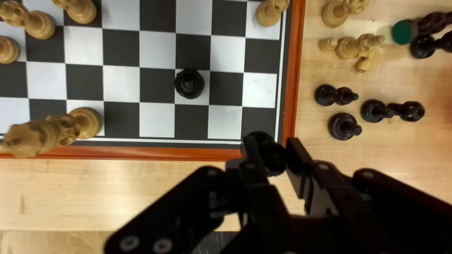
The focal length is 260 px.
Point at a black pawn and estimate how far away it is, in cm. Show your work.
Position in the image: (344, 128)
Edges: (338, 113), (349, 138)
Size in pixels = √((349 − 338)² + (138 − 113)²) = 27 px
True size ≈ 3.5 cm
Distance from the camera = focal length × true size / size in pixels = 260 × 3.5 / 27 = 33.7 cm
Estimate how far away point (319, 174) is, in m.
0.121
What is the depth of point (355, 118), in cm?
34.8
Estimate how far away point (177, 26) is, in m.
0.291
